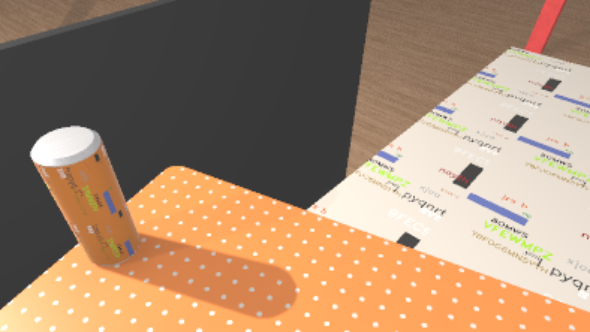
how far behind the can at 87,193, depth-wise, is the spot at pixel 21,247? Measure in meters. -> 0.245 metres
What's farther from the viewpoint: the spot at pixel 177,262 or the spot at pixel 394,47? -> the spot at pixel 394,47
Out of the spot at pixel 20,47 and the spot at pixel 160,21, which one is the farther away? -> the spot at pixel 160,21
Which is nearer to the camera, would you say: the spot at pixel 325,153 or the spot at pixel 137,75? -> the spot at pixel 137,75
